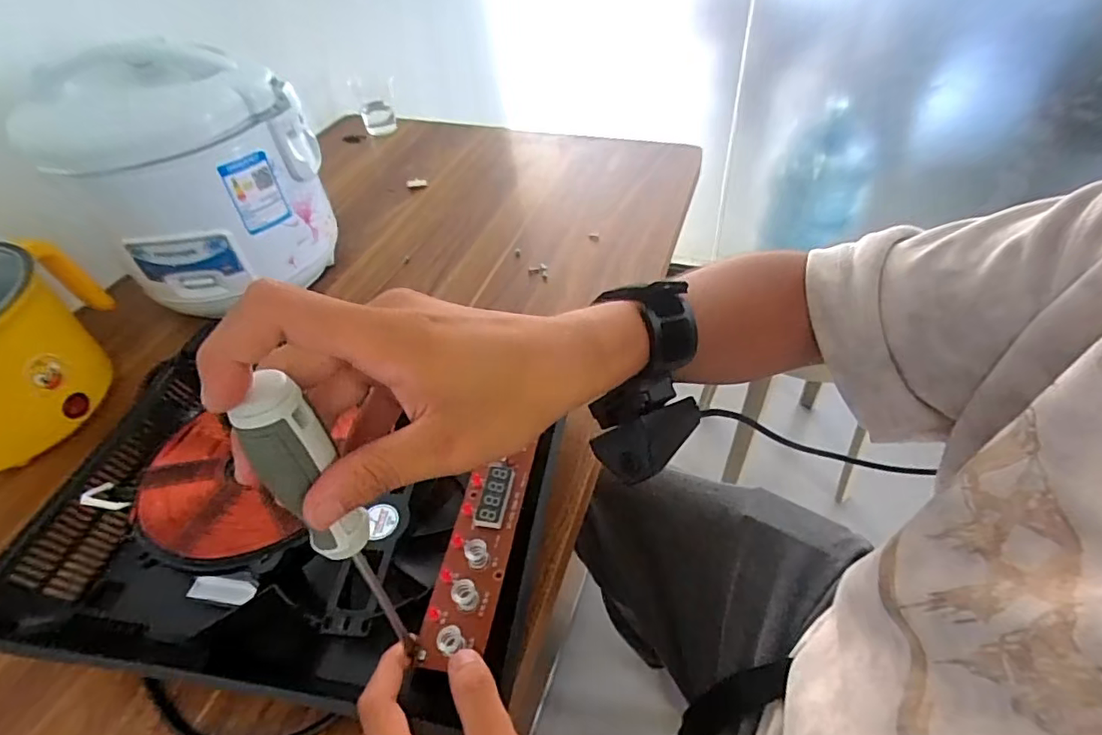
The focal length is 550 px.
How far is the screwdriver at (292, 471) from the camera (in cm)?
23.3
